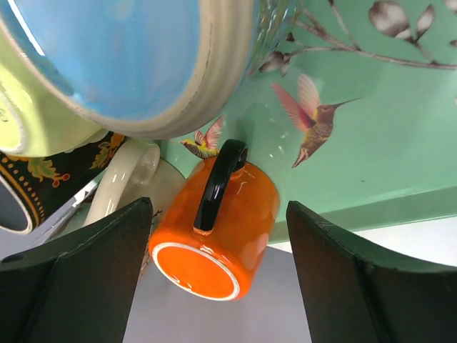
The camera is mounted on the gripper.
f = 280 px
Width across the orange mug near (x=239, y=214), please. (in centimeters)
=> 7.8 cm
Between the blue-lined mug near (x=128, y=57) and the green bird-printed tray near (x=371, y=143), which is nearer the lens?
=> the blue-lined mug
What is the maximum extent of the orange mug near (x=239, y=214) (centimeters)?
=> 11.3 cm
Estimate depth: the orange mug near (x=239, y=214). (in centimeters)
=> 19.6 cm
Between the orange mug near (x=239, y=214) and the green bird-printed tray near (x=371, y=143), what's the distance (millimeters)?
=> 100 mm
